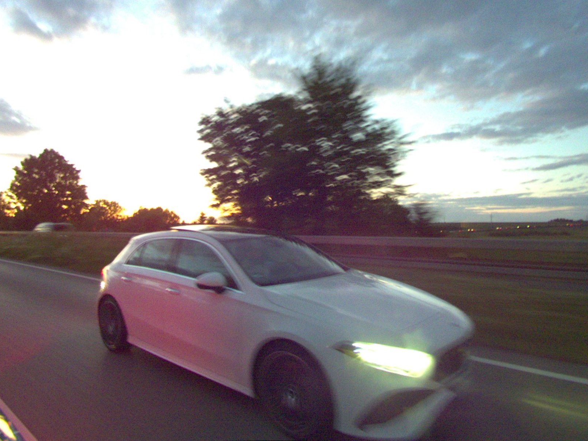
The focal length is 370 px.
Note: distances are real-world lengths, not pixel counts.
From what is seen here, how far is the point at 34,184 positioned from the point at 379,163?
5242cm

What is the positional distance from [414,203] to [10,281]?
61.4 feet

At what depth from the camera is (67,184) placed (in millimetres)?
56468

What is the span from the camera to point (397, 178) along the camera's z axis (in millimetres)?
21718

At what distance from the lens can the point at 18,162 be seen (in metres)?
52.4

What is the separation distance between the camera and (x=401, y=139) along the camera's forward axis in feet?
62.6

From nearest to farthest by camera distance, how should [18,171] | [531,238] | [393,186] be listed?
[531,238] < [393,186] < [18,171]

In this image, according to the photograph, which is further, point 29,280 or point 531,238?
point 29,280

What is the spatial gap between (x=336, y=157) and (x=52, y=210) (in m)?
48.9

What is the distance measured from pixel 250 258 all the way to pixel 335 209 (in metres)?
17.5

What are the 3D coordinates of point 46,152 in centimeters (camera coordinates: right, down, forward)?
(-3800, -1014, 5419)

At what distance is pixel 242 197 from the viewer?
2647 cm

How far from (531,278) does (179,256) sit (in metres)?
5.92

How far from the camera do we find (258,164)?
25.5 meters

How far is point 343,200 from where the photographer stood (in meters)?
22.4

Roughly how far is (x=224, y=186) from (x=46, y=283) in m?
17.8

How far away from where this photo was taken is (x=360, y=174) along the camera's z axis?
20442mm

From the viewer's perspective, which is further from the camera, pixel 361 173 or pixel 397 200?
pixel 397 200

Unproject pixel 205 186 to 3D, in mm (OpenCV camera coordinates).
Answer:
(-7012, -2652, 28652)

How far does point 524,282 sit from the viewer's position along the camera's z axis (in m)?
6.03

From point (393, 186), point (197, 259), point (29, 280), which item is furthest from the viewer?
point (393, 186)

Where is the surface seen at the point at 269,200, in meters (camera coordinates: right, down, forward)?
(-1.72, -1.33, 25.46)
